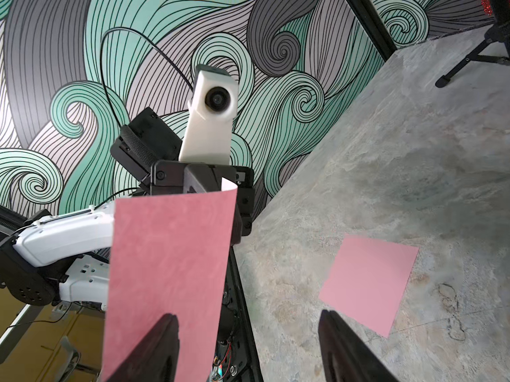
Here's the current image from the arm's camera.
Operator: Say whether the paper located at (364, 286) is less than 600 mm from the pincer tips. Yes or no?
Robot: Yes
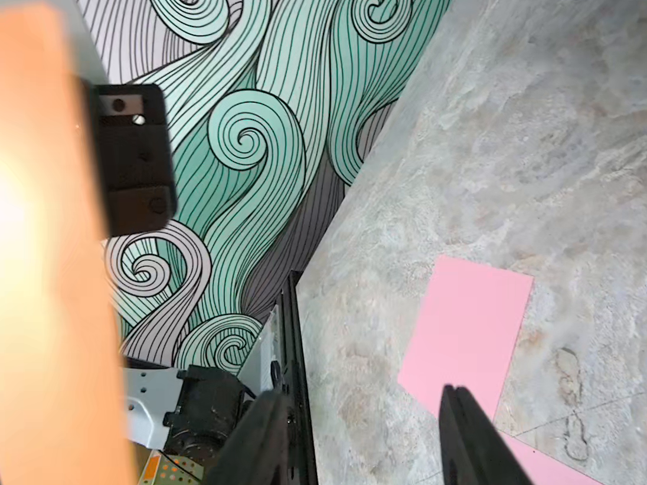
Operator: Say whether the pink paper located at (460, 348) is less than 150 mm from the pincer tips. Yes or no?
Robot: No
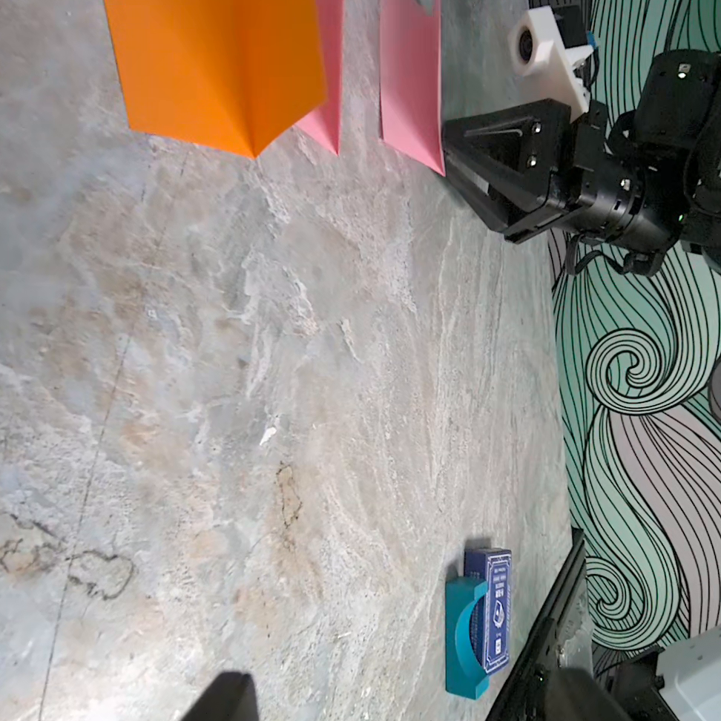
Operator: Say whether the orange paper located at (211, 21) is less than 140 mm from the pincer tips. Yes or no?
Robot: No
